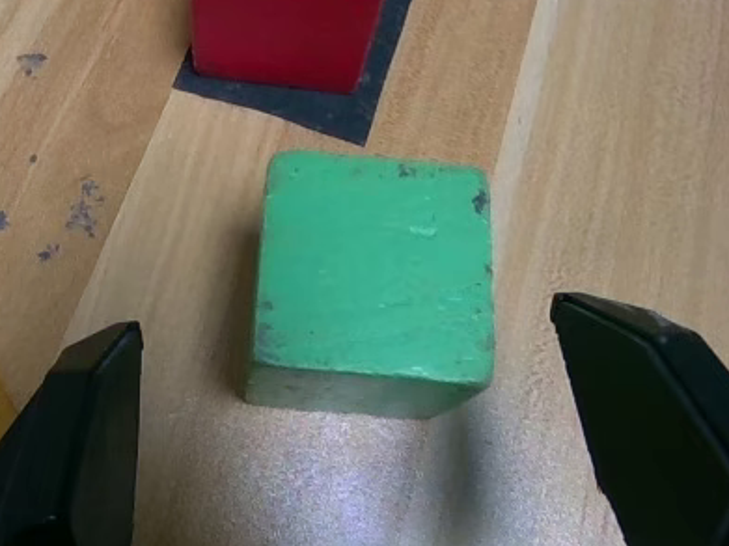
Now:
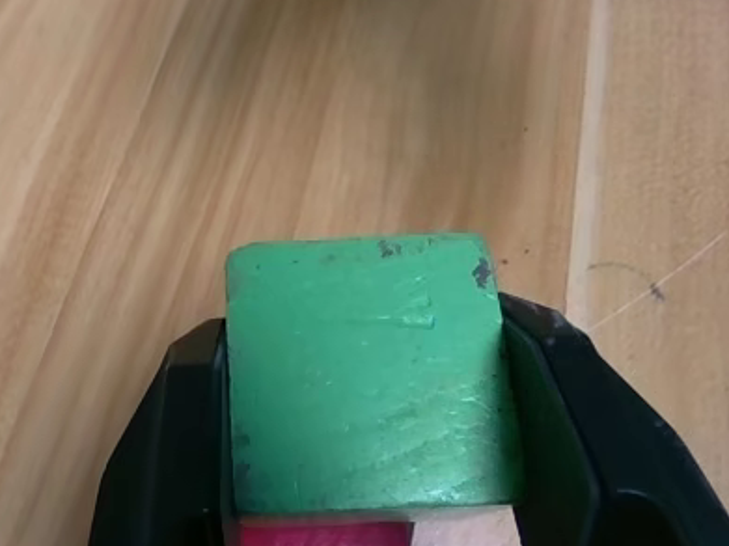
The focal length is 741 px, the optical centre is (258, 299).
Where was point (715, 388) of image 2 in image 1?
out of view
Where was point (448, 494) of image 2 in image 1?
moved
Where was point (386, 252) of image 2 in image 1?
moved
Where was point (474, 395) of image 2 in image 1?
moved
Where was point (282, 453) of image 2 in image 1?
moved
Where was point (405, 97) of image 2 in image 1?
out of view
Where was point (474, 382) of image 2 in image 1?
moved
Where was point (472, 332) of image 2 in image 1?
moved
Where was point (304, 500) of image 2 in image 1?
moved
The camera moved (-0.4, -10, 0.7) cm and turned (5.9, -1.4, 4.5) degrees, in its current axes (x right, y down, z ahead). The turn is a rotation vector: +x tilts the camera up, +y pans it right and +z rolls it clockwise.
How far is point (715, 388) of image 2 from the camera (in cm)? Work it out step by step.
In image 1: out of view, so can't triangulate
Depth ≈ 19.9 cm
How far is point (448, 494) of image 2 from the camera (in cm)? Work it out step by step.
In image 1: it moved, so can't triangulate
Depth ≈ 9.9 cm
